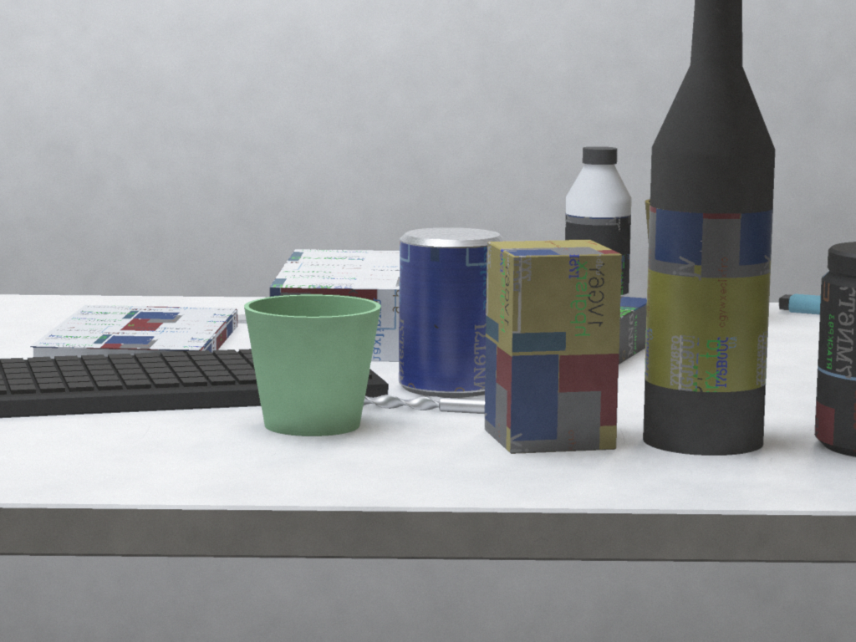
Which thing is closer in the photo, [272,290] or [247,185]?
[272,290]

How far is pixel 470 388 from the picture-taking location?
143.5cm

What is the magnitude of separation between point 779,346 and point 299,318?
0.502 metres

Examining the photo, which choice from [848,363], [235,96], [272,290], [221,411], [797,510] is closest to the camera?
[797,510]

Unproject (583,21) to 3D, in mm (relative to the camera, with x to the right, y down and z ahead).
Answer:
(160, -309, 2140)

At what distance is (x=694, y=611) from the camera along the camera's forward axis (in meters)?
2.250

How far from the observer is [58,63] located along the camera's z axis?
2143mm

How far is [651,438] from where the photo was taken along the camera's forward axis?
1.299m

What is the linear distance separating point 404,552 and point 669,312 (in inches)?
9.53

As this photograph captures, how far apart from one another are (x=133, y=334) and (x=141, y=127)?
622mm

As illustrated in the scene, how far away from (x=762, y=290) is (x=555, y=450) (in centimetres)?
16.1

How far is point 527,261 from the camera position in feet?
4.124

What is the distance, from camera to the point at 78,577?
2.239 m

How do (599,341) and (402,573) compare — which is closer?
(599,341)

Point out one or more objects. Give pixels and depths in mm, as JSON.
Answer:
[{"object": "box", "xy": [552, 345], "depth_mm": 1270}, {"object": "cup", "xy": [312, 360], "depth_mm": 1300}]

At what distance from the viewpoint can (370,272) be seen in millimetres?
1629

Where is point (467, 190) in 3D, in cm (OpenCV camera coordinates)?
(4.2, -13.7, 216.9)

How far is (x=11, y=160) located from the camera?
2.161 metres
